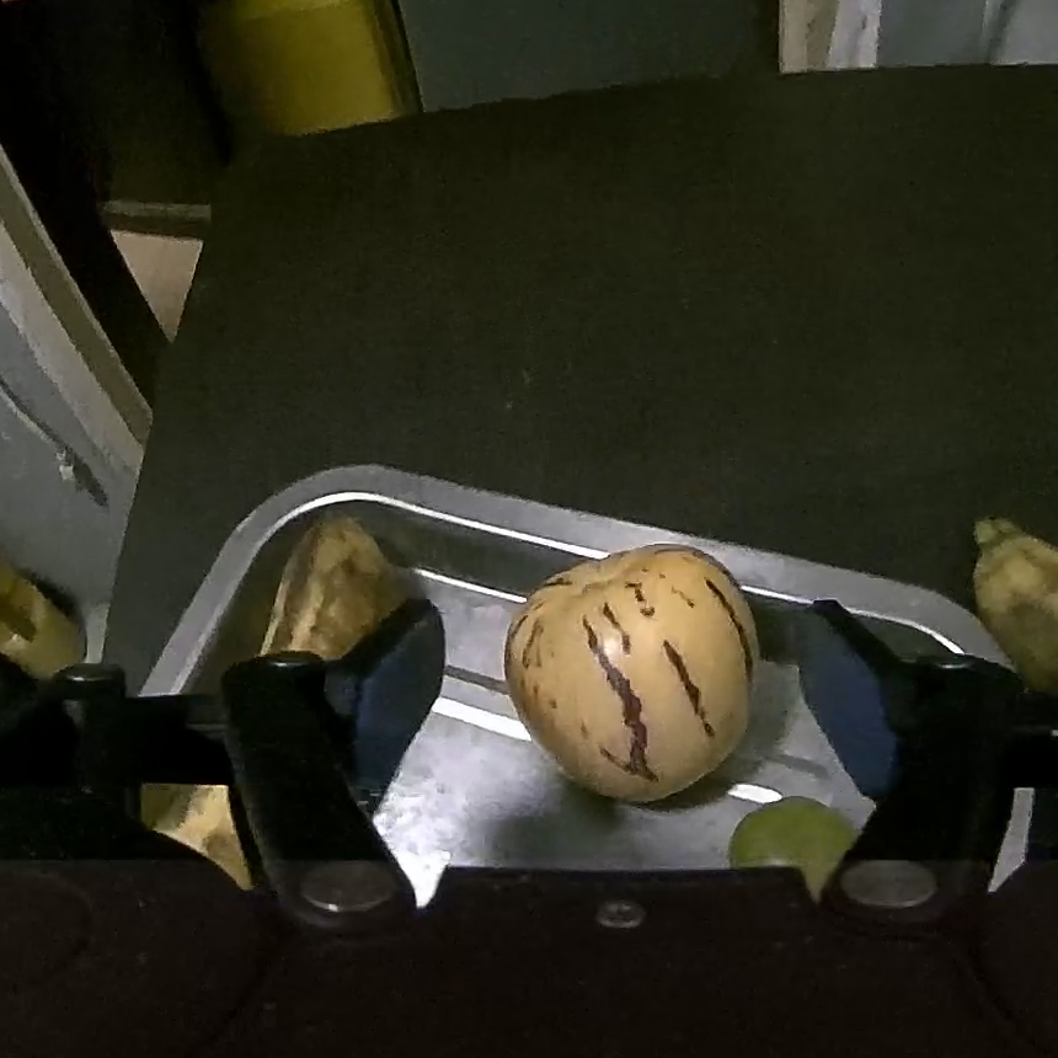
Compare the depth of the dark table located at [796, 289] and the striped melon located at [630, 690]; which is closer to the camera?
The striped melon.
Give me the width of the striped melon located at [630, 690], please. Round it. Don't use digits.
Five centimetres.
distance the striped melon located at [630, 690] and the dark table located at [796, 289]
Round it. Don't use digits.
Seventeen centimetres.
